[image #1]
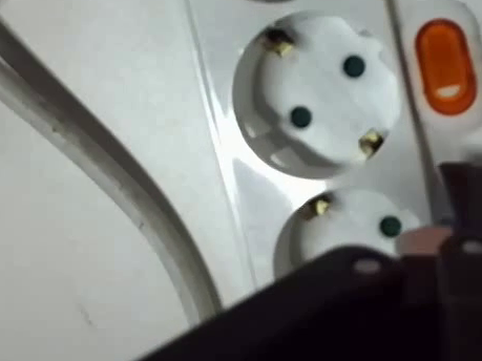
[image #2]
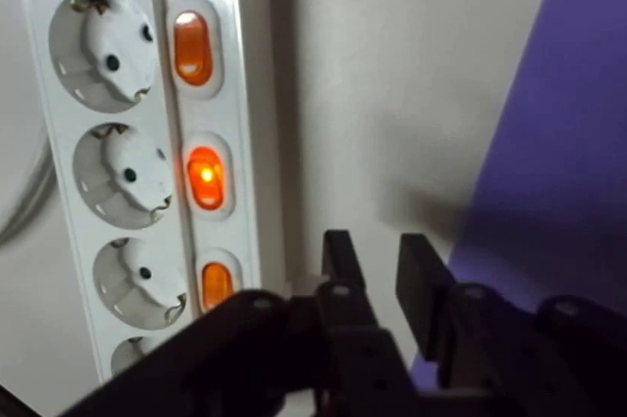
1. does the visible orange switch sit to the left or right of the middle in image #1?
right
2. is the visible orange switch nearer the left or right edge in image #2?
left
